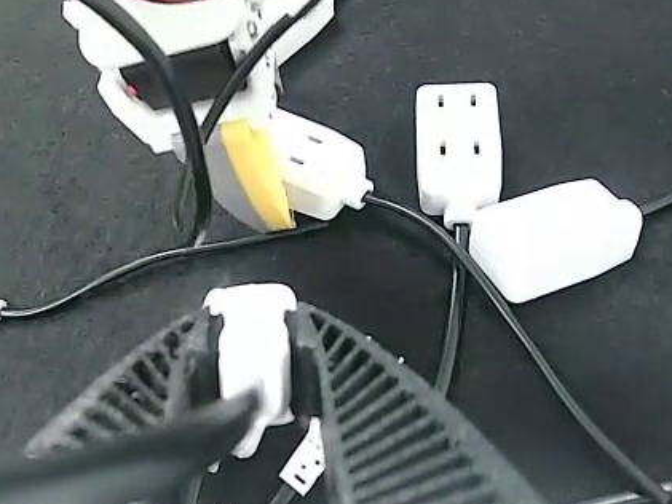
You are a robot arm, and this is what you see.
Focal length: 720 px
Prompt: Give the depth of the point at (600, 292) relative to the camera. Reply in plain English.
Response: That's 24.7 centimetres.

Prompt: The point at (498, 437) — depth? Reply in plain English.
Response: Approximately 22.9 centimetres.

Prompt: Checking: how far is the point at (94, 429) from my camera right now? Reply in plain English.
Response: About 9.4 centimetres from the camera.

Prompt: Tell me the distance from the viewpoint to the point at (511, 310). Reply in plain English.
Response: I'd say 24.7 centimetres.

Prompt: Give the depth of the point at (366, 136) relative to the camera. Reply in plain English.
Response: Roughly 28.4 centimetres.

Prompt: What depth would a depth sensor at the camera report for the point at (509, 32)? Reply in plain English.
Response: 30.0 centimetres from the camera.

Prompt: Distance of the point at (605, 48) from the lens? Reply in plain English.
Response: Estimated at 29.1 centimetres.

Prompt: how far the point at (94, 429) from the point at (509, 32)
Reply in plain English.
Response: Roughly 25.6 centimetres in a straight line.

